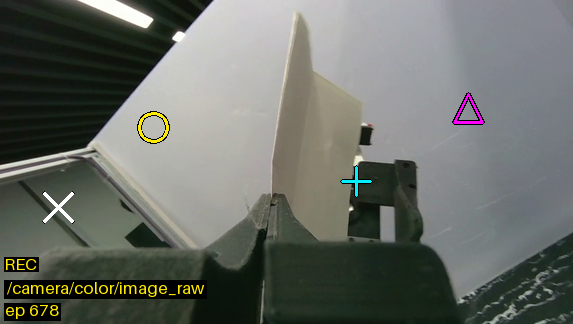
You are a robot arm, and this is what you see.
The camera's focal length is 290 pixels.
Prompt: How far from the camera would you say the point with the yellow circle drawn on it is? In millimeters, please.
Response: about 796 mm

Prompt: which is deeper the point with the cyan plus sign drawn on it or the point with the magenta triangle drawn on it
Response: the point with the magenta triangle drawn on it

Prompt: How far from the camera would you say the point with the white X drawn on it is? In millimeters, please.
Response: about 3007 mm

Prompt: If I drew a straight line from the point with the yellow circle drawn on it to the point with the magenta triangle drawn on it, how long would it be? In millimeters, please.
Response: about 791 mm

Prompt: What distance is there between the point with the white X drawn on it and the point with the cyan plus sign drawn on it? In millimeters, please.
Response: about 3655 mm

